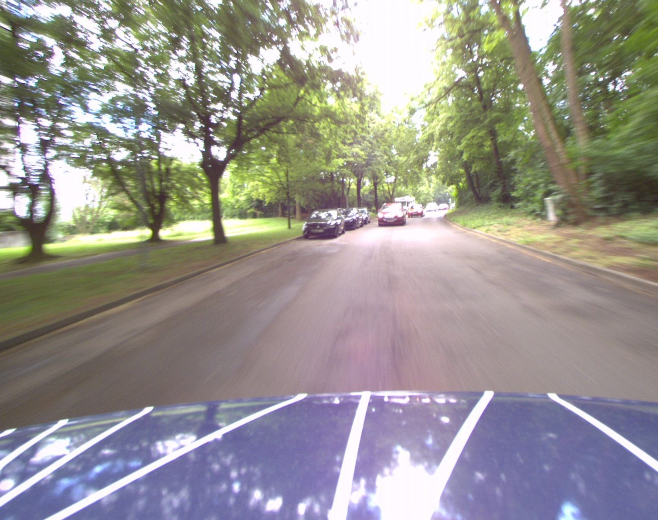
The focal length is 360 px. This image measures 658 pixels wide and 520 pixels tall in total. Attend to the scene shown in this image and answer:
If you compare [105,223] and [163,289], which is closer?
[163,289]

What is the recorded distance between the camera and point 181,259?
1340 centimetres

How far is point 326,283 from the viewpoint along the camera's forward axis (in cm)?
821

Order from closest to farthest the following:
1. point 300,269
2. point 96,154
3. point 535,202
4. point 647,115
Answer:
point 647,115
point 300,269
point 535,202
point 96,154

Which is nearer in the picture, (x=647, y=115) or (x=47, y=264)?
(x=647, y=115)

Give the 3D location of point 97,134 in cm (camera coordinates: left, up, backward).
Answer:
(1228, 683, -2016)

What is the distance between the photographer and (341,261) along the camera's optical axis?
11.1 m

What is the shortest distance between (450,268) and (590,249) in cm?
348

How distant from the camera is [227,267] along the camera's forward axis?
35.2 ft

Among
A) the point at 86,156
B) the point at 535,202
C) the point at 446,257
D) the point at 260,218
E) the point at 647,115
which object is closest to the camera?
the point at 647,115

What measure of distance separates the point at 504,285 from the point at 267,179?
2240cm

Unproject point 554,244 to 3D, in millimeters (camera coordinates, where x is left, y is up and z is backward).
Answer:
(-6529, 434, -9845)

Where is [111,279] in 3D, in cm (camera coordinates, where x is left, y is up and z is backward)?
(539, -42, -995)

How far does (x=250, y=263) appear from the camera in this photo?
1168cm

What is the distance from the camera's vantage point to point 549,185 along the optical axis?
12999 mm

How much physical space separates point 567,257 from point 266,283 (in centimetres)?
723

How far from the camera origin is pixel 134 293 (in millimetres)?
7991

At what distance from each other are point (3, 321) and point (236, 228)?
28.6 meters

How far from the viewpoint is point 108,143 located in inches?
816

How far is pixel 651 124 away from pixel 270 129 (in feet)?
55.5

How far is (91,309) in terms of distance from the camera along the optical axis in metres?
6.87

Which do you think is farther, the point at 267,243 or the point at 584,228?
the point at 267,243

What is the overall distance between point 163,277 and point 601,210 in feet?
42.1
